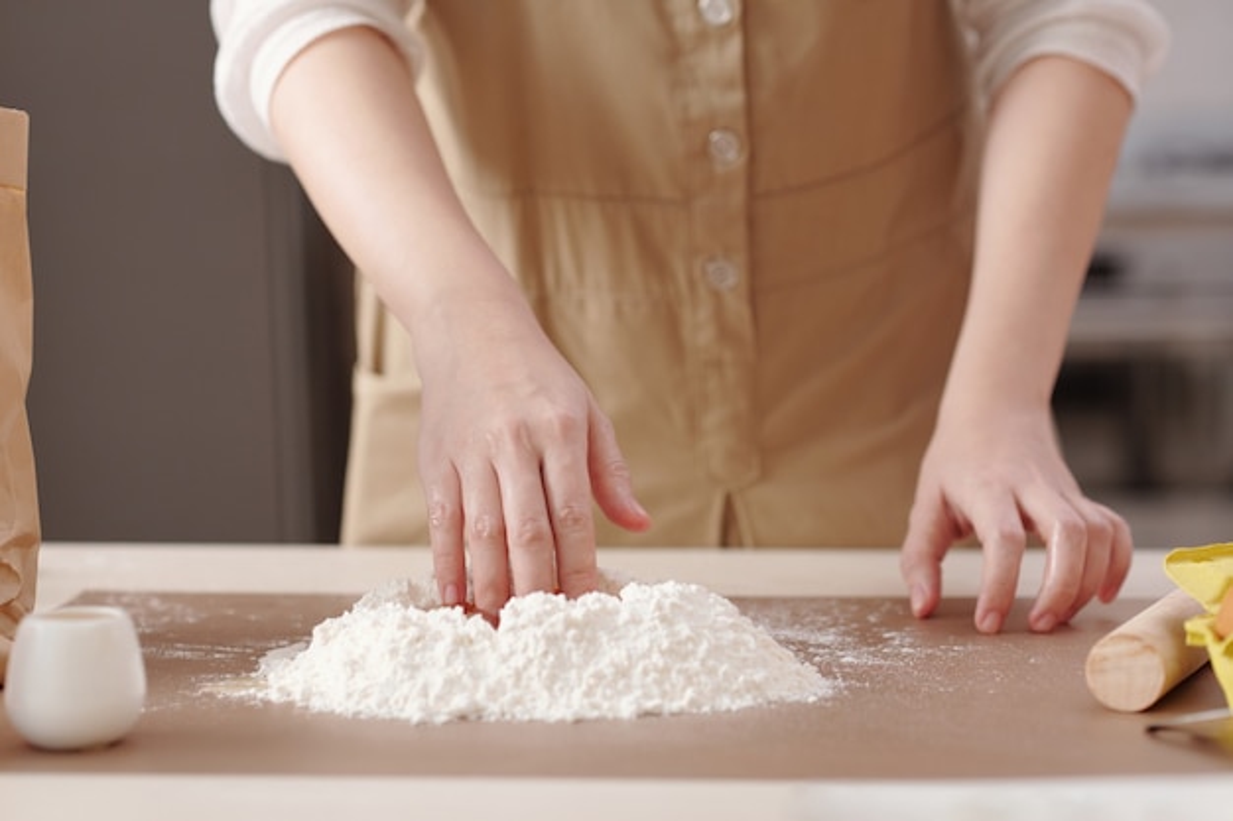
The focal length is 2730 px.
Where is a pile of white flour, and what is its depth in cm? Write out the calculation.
Pixel: (540, 660)
Opposite edges: (260, 668), (812, 668)
Size in the image = 812 − 260 = 552 px
True size ≈ 32.0 cm
Distance from the camera = focal length × true size ÷ size in the image = 2730 × 32.0 ÷ 552 = 158.3 cm
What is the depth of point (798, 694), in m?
1.594
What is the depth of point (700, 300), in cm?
230.7
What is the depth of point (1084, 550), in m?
1.852
